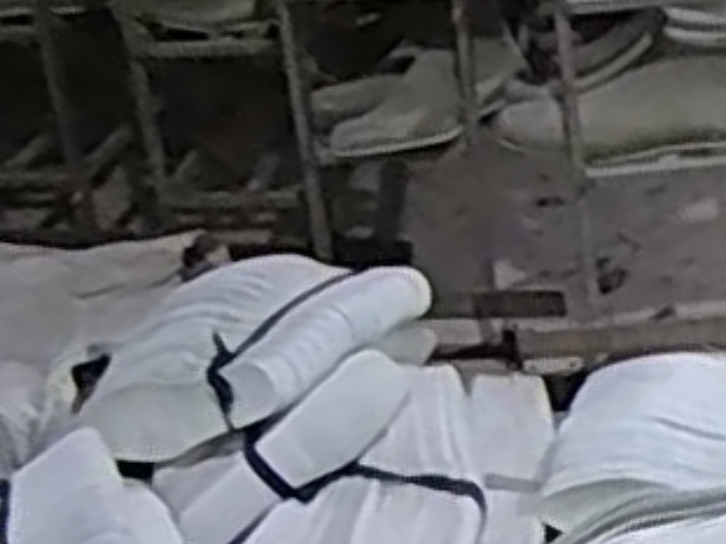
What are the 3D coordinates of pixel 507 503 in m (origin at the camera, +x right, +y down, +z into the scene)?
(0.146, 0.234, 1.523)

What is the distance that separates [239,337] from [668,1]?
569 mm

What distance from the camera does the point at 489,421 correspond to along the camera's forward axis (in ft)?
5.505

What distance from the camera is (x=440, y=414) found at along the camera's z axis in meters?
1.505

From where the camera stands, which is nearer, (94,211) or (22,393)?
(22,393)

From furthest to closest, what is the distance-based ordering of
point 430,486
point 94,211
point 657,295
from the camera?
point 94,211, point 657,295, point 430,486

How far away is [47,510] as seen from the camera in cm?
138.9

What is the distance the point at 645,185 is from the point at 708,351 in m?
0.701

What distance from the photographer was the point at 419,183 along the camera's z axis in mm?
2413

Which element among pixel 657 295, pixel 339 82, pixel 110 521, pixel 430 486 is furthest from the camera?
pixel 657 295

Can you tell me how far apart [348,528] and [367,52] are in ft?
1.995

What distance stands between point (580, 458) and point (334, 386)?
0.273 meters

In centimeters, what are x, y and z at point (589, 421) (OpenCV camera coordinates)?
(24.7, 16.4, 163.6)

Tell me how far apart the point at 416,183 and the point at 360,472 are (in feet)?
3.181

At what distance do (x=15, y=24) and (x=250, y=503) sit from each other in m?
0.936

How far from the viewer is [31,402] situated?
1.643 meters

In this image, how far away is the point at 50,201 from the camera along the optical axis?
7.905ft

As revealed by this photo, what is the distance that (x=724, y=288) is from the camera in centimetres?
206.8

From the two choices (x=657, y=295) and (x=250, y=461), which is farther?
(x=657, y=295)

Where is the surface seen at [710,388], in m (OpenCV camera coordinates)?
(0.385, 0.130, 1.648)

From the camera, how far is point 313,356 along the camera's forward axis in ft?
4.946

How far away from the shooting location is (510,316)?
1876 millimetres

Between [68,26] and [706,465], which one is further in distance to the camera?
[68,26]
